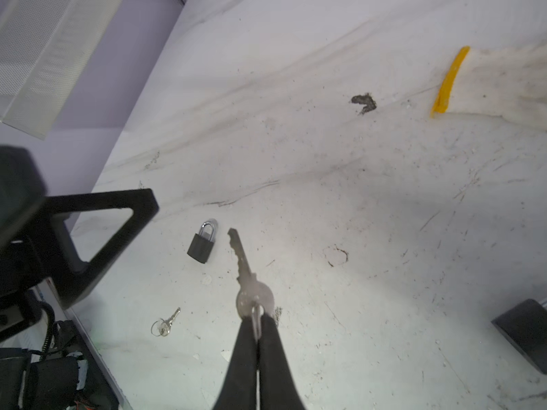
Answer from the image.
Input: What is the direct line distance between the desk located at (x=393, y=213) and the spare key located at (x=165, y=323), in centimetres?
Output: 30.1 cm
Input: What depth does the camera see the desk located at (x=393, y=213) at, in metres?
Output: 0.229 m
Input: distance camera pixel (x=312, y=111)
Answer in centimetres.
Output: 30.1 cm
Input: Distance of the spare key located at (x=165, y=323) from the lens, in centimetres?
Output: 30.0 cm
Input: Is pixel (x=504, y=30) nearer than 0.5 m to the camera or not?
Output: yes
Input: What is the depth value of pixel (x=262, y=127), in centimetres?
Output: 33.0 cm
